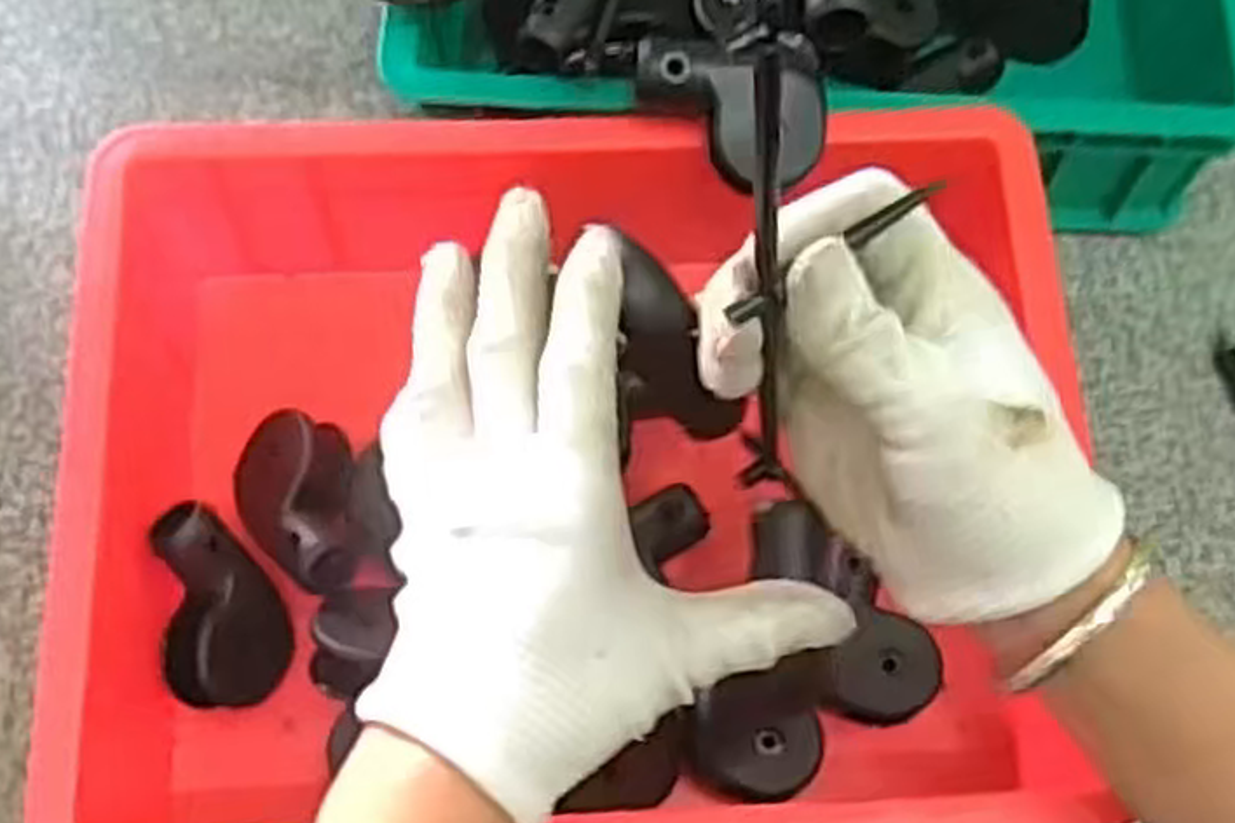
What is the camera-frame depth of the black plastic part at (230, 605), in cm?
46.9
